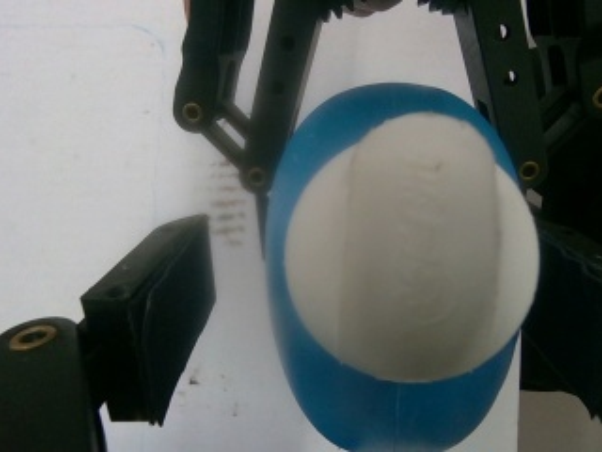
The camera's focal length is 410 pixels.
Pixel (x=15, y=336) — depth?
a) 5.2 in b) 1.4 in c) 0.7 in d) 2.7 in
d)
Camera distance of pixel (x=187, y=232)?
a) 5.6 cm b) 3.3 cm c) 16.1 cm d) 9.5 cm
d)
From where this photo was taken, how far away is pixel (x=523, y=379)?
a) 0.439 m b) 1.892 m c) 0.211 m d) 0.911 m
a)
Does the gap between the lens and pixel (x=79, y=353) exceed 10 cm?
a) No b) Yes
a)
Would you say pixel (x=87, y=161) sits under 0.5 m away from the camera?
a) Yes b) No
a)
